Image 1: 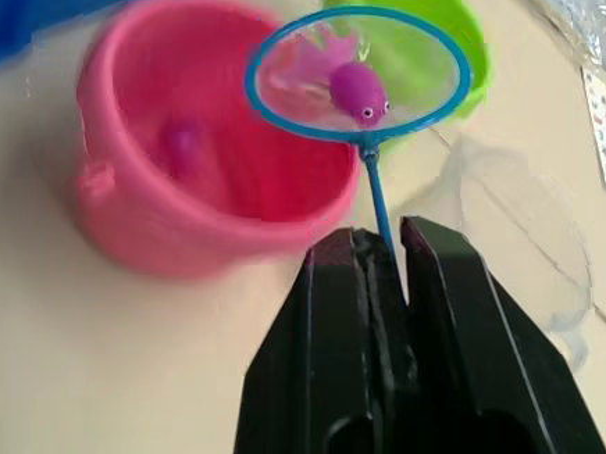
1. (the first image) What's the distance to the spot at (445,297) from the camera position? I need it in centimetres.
6.7 centimetres.
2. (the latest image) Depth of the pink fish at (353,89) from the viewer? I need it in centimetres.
18.5 centimetres.
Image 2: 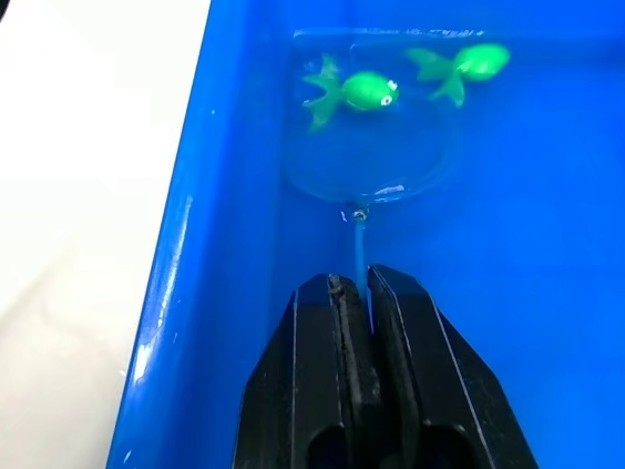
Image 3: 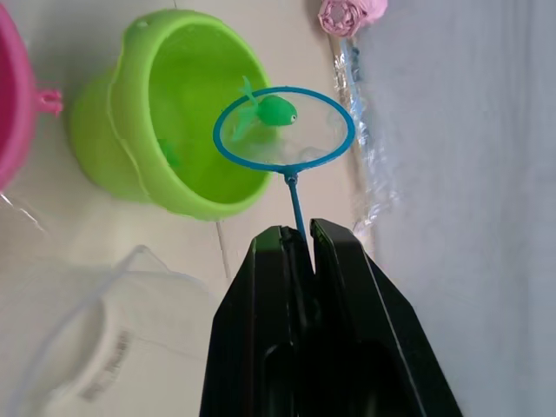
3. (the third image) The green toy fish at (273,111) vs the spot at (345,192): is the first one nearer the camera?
Yes.
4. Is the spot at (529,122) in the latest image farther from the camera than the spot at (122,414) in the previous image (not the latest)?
Yes.
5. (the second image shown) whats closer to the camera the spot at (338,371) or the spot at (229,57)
The spot at (338,371).
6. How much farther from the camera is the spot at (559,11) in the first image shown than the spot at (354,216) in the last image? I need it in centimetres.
10.7 centimetres.
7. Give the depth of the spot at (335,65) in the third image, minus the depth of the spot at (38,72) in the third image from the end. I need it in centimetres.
25.3 centimetres.
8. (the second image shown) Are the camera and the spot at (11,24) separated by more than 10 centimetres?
Yes.
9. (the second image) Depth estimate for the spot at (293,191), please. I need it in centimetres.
16.8 centimetres.
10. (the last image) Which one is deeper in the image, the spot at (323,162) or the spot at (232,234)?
The spot at (232,234).
